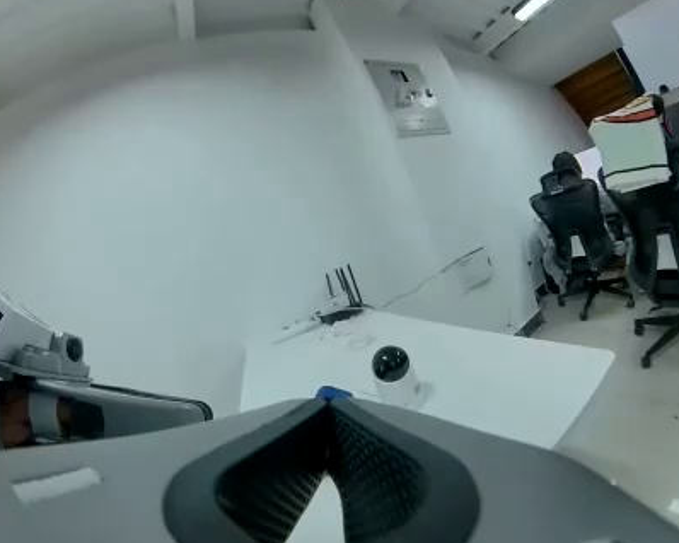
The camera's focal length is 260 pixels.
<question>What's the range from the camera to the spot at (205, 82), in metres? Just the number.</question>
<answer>1.202</answer>
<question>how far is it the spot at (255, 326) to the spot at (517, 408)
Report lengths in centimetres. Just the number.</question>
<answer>115.1</answer>
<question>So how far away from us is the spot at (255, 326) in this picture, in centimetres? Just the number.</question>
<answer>122.7</answer>
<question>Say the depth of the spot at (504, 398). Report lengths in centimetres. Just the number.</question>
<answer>32.7</answer>
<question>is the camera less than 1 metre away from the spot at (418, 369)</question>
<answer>yes</answer>
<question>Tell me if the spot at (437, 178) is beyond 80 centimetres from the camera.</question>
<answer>yes</answer>
